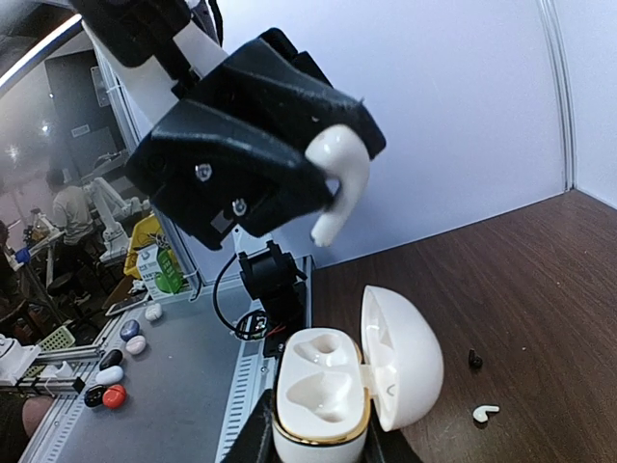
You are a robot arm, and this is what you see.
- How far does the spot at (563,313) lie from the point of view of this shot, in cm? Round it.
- 36 cm
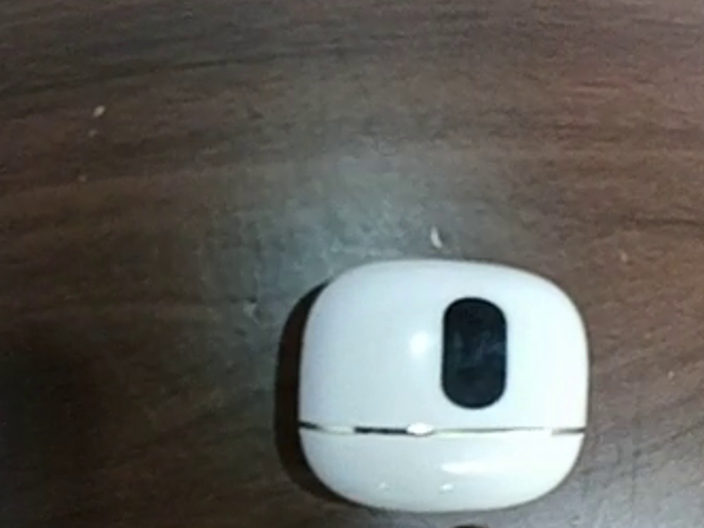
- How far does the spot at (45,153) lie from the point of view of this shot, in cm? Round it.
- 13 cm
